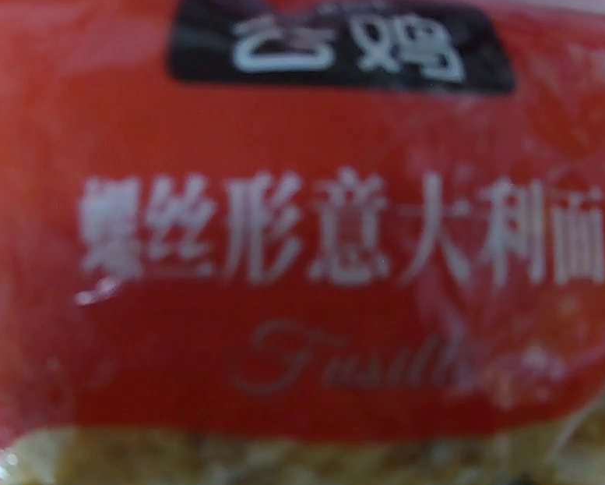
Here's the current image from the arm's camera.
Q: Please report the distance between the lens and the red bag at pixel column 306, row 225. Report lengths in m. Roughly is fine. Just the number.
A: 0.07
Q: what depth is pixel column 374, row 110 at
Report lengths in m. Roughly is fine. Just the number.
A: 0.07
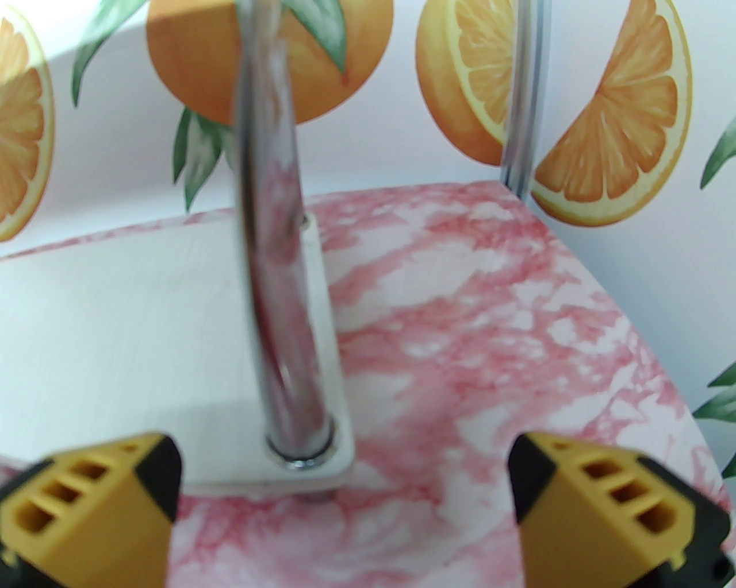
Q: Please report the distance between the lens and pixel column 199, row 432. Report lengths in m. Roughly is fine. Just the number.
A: 0.14
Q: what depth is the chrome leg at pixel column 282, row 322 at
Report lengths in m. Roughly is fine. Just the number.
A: 0.09
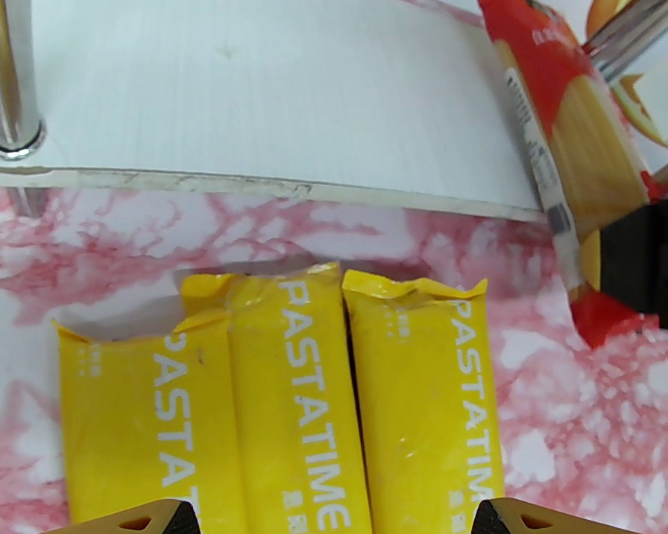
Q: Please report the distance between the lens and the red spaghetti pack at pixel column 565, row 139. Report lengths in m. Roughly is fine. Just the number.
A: 0.32
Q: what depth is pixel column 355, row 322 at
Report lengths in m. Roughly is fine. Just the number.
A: 0.27
